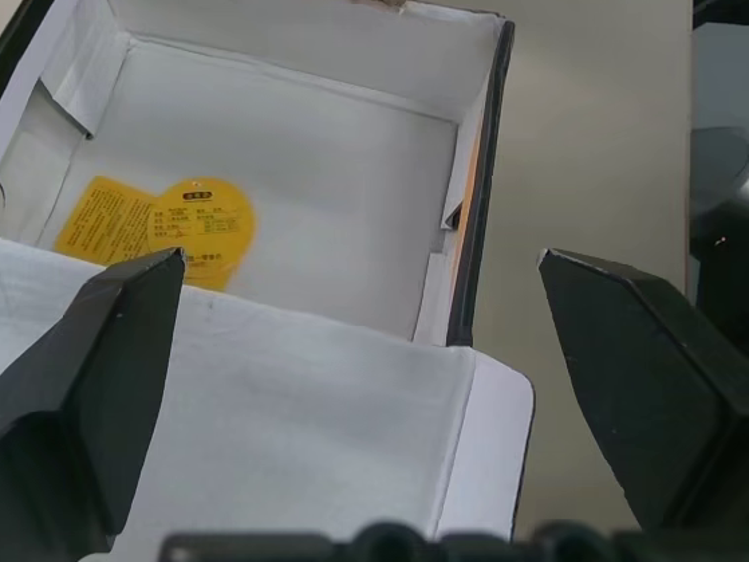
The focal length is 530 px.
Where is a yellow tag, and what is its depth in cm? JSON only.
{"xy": [103, 232], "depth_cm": 23.0}
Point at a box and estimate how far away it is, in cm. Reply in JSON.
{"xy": [146, 71], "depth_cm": 25.8}
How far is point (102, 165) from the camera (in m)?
0.239
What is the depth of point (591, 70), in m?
0.263
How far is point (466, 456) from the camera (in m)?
0.125
